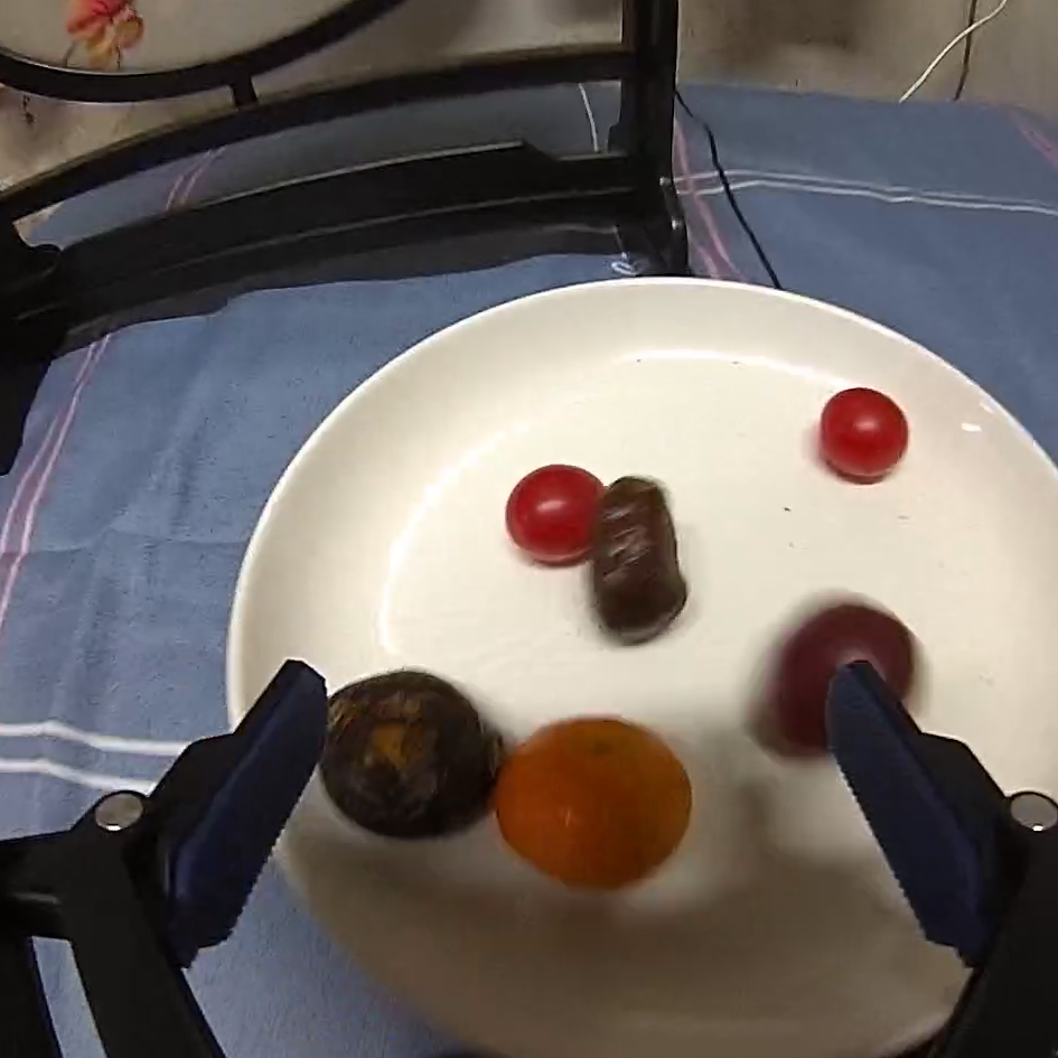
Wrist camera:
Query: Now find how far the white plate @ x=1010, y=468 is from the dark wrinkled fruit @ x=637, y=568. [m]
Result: 0.139
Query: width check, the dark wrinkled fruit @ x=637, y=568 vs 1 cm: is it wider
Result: Yes
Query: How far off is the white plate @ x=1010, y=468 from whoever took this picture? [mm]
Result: 201
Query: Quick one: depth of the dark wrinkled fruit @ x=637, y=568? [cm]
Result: 17.0
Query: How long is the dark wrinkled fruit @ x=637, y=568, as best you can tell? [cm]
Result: 4.3
